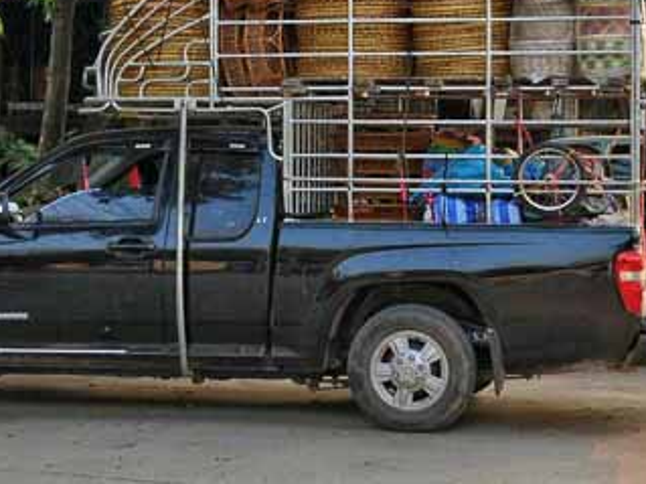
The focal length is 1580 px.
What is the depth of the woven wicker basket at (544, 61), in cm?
950.0
